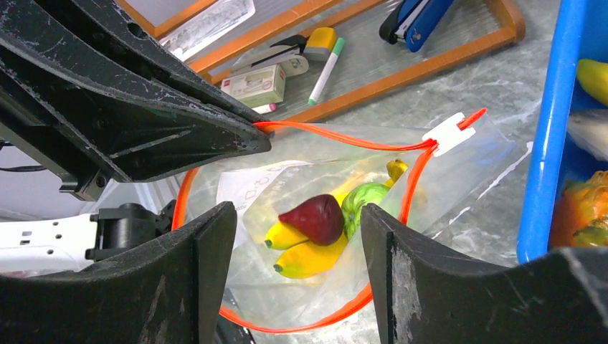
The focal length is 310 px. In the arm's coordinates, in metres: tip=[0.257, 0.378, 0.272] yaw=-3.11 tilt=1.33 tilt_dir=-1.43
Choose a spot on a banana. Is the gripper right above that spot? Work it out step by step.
Banana: pixel (309, 258)
Going straight down, the gripper lands at: (400, 270)
Error right in the picture ≈ -0.067 m
Error up in the picture ≈ 0.004 m
Picture right, in the arm's axes = (cos(yaw), sin(yaw)) = (cos(-3.11), sin(-3.11)) = (-1.000, -0.032)
Picture up, in the arm's axes = (-sin(yaw), cos(yaw)) = (0.032, -1.000)
Move = error right × picture right + error up × picture up = -0.067 × (-1.000, -0.032) + 0.004 × (0.032, -1.000) = (0.067, -0.002) m
New position = tip + move = (0.257, 0.378) + (0.067, -0.002) = (0.324, 0.376) m
Distance to move = √(0.067² + (-0.002)²) = 0.067 m
Lined up (within 0.02 m)? 0.067 ≥ 0.02, so no
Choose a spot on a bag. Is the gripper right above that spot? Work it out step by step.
Bag: pixel (267, 307)
Going straight down, the gripper lands at: (400, 270)
Error right in the picture ≈ -0.182 m
Error up in the picture ≈ -0.038 m
Picture right, in the arm's axes = (cos(yaw), sin(yaw)) = (cos(-3.11), sin(-3.11)) = (-1.000, -0.032)
Picture up, in the arm's axes = (-sin(yaw), cos(yaw)) = (0.032, -1.000)
Move = error right × picture right + error up × picture up = -0.182 × (-1.000, -0.032) + (-0.038) × (0.032, -1.000) = (0.181, 0.044) m
New position = tip + move = (0.257, 0.378) + (0.181, 0.044) = (0.438, 0.422) m
Distance to move = √(0.181² + 0.044²) = 0.186 m
Lined up (within 0.02 m)? 0.186 ≥ 0.02, so no
